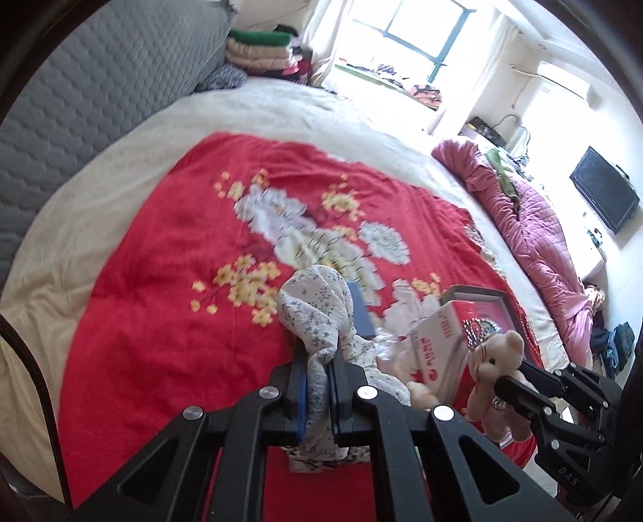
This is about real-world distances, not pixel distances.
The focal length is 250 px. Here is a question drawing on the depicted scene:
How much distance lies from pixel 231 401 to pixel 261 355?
6.2cm

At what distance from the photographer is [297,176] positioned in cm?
48.4

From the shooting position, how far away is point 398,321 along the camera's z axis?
34.6 centimetres

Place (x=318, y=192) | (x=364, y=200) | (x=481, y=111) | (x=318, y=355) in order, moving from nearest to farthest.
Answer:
1. (x=318, y=355)
2. (x=318, y=192)
3. (x=364, y=200)
4. (x=481, y=111)

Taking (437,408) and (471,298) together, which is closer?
(437,408)

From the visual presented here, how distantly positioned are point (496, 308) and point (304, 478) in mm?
516

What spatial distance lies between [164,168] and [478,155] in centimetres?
126.1

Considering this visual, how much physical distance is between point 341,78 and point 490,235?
2.407 m

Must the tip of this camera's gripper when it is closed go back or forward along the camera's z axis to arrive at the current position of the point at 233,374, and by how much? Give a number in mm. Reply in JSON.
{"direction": "forward", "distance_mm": 104}

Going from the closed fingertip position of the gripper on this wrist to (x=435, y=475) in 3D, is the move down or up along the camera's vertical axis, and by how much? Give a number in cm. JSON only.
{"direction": "down", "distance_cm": 2.2}

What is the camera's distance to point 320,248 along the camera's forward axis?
0.393 meters

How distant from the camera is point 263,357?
0.853ft

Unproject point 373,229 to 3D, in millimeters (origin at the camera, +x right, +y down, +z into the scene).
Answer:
(109, -103, 476)

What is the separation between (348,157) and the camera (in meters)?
0.666

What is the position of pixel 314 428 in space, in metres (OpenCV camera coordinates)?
(-0.002, 0.062, 0.091)

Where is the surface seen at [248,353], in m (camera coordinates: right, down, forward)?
(-0.077, 0.080, 0.256)

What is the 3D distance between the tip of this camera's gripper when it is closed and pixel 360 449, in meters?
0.138

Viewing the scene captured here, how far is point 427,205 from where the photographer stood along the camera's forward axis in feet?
2.034

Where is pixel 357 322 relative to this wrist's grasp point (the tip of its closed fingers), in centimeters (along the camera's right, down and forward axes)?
(4.2, 1.0, 13.0)

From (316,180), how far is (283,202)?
11.1cm

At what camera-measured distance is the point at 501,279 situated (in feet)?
1.682

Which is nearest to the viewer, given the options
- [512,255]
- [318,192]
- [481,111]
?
[318,192]

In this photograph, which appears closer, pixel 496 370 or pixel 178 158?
pixel 496 370

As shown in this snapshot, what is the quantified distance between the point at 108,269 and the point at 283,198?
0.329 m

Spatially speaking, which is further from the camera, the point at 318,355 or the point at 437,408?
the point at 318,355

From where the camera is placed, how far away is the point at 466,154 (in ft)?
2.968

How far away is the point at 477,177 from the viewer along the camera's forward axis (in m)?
0.873
